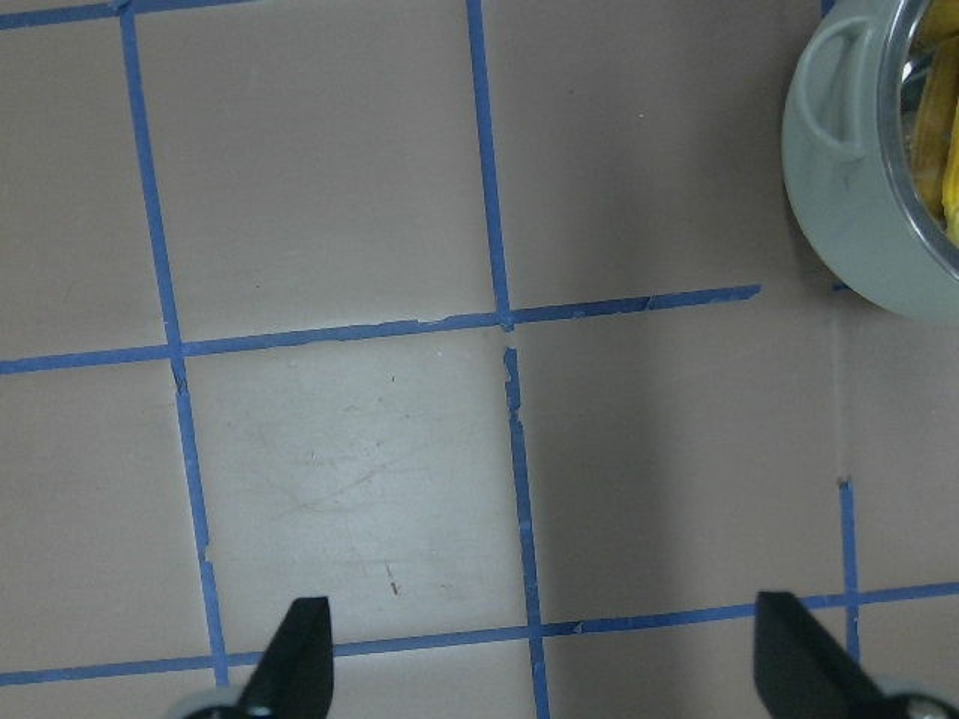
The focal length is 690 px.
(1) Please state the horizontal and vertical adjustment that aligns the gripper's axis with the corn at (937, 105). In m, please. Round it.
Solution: To line the gripper up with the corn at (937, 105) in its own frame, it should move 0.27 m right and 0.19 m up.
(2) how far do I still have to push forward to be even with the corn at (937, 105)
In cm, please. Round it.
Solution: Only counting the approach direction, the corn at (937, 105) is forward of the fingertip plane by 30 cm.
